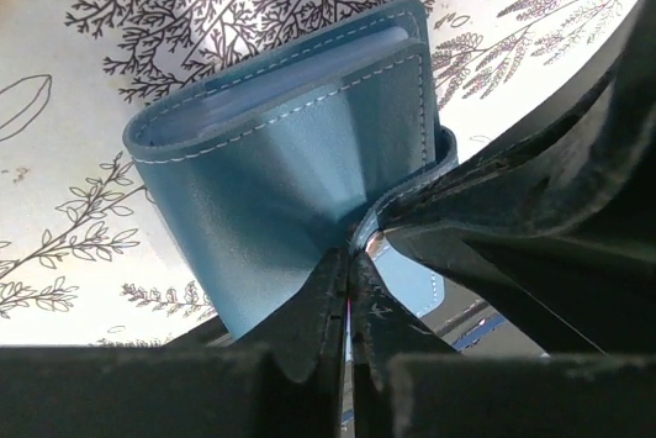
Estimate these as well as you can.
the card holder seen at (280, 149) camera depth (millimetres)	118
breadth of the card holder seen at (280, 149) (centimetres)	7.1
